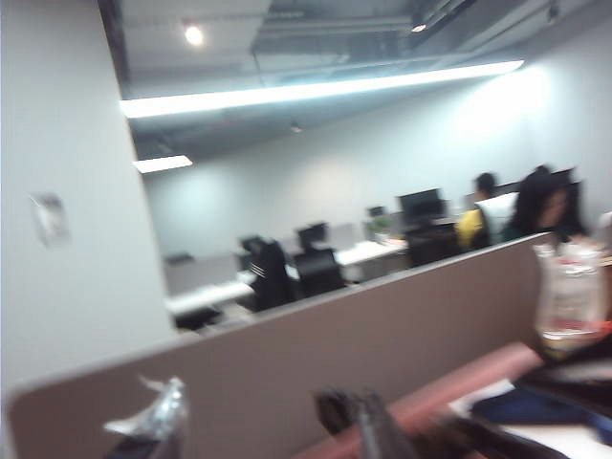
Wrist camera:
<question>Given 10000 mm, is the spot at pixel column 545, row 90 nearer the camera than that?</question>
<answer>Yes</answer>
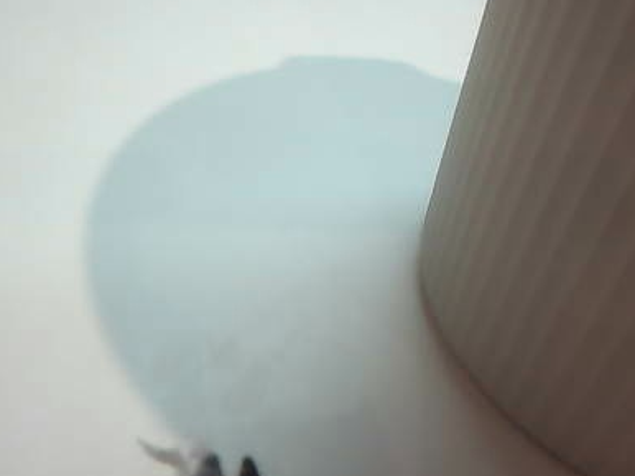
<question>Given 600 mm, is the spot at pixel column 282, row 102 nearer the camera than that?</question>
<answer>Yes</answer>
